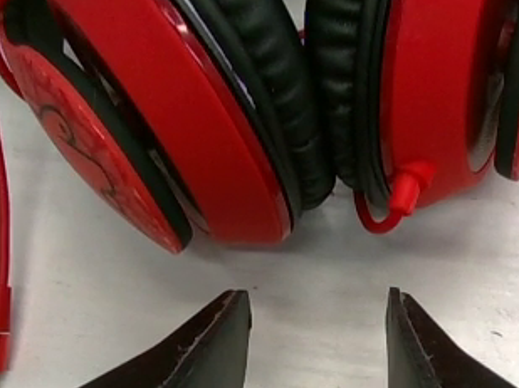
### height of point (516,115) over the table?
Approx. 6.2 cm

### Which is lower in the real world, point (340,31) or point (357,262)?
Point (357,262)

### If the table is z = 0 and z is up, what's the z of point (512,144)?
Approx. 5.6 cm

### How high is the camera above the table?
Approx. 18.1 cm

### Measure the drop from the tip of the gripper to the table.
Approx. 3.7 cm

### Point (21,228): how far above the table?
Approx. 0.0 cm

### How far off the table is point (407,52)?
Approx. 7.5 cm

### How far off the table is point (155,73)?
Approx. 7.8 cm

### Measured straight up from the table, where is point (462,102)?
Approx. 6.6 cm

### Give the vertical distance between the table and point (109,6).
Approx. 8.4 cm

